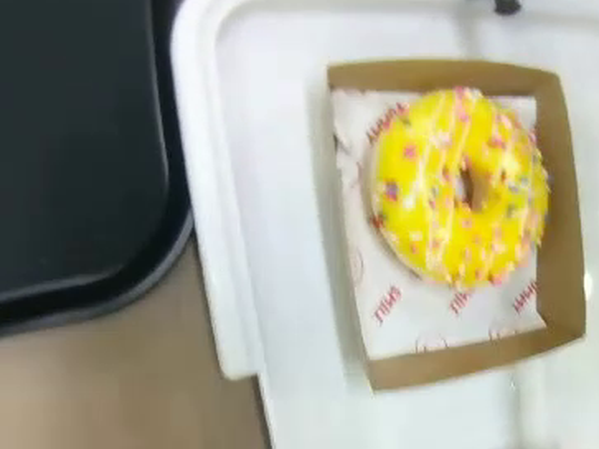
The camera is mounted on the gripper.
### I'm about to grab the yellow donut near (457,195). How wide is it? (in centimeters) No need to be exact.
9 cm

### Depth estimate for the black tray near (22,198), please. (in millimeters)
221 mm

